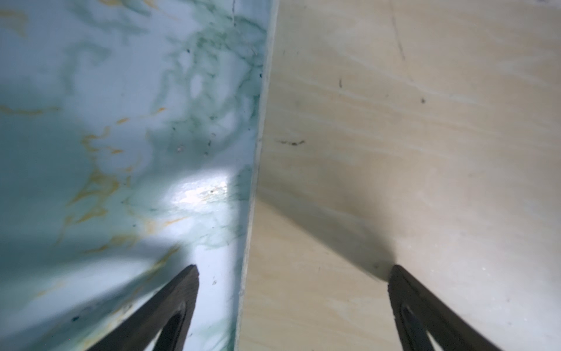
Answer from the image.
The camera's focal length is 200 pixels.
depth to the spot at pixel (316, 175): 104 mm
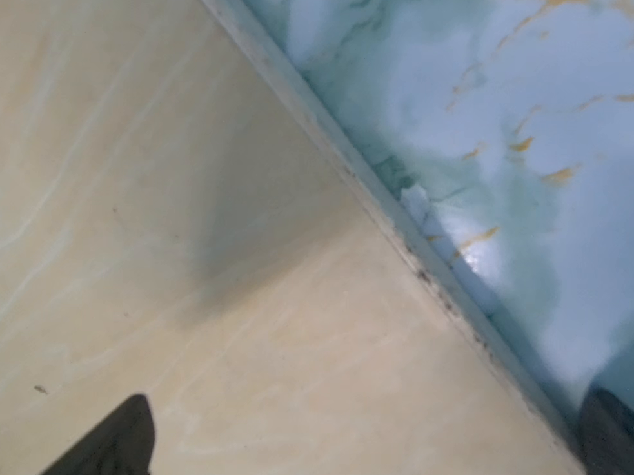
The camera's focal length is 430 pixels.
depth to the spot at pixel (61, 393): 155 mm
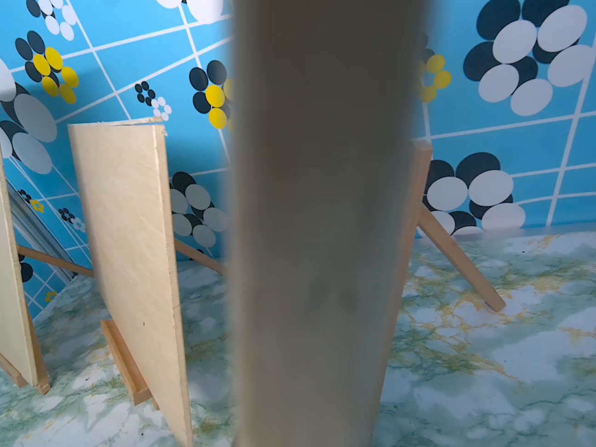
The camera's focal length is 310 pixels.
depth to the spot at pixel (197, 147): 544 mm
